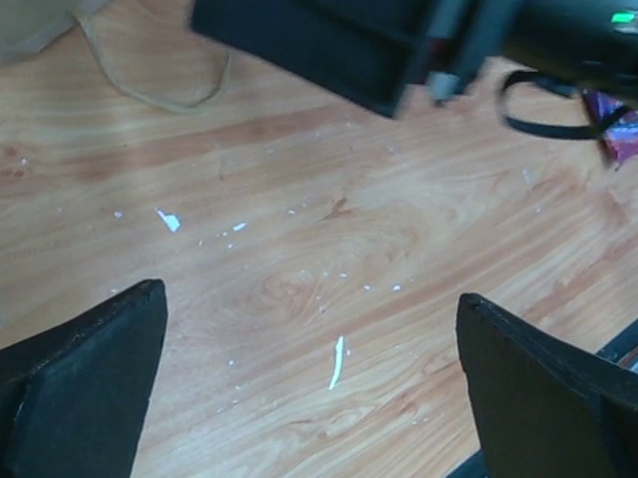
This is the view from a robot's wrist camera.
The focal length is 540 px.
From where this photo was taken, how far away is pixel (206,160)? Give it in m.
0.315 meters
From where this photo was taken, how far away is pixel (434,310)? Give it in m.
0.399 meters
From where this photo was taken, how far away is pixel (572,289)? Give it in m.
0.501 meters
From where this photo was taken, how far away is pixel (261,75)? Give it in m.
0.344 meters
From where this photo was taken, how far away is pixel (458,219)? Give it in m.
0.428 meters
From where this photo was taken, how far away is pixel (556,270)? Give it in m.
0.492 meters
